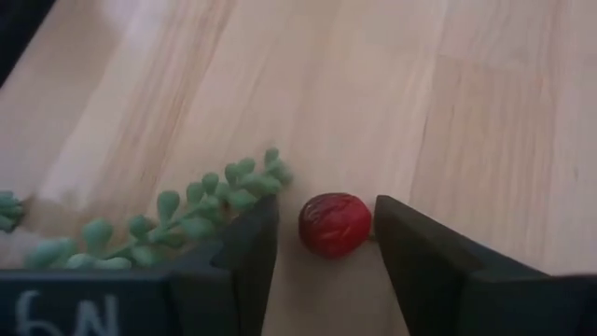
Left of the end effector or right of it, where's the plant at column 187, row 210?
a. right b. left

b

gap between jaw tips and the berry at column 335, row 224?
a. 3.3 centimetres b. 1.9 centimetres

b

